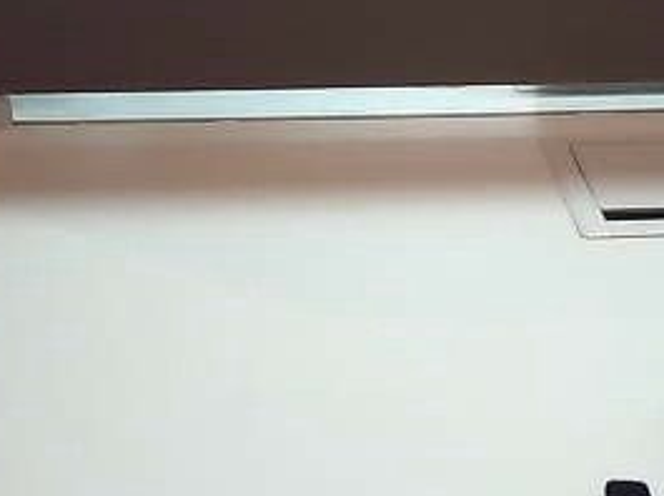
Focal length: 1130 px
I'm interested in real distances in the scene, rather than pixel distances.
The segment joining the spot at x=339, y=492 and the spot at x=372, y=171 has a length of 25.3 centimetres.
The segment joining the spot at x=43, y=1 and the spot at x=31, y=404 has a length of 26.9 centimetres.
The segment joining the spot at x=31, y=359 and the spot at x=449, y=336 has a length of 15.8 centimetres.
In terms of distance to the camera, between the spot at x=43, y=1 and the spot at x=339, y=492 the larger belongs to the spot at x=43, y=1.
Looking through the camera, the spot at x=31, y=359 is about 44.0 centimetres away.
